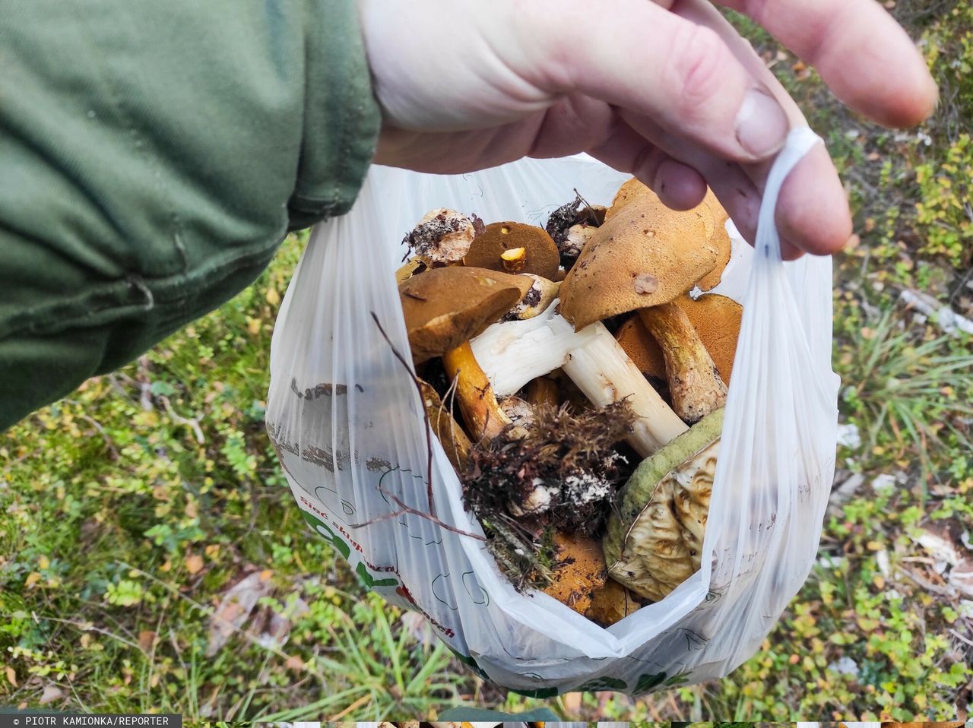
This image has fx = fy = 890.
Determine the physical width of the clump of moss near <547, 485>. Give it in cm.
5.6 centimetres
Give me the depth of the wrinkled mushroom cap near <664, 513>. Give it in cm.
34.2 centimetres
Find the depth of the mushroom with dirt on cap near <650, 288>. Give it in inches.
14.3 inches
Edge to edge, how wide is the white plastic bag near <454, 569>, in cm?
23.3 centimetres
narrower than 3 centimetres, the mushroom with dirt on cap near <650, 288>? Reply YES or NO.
NO
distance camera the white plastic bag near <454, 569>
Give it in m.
0.359 metres
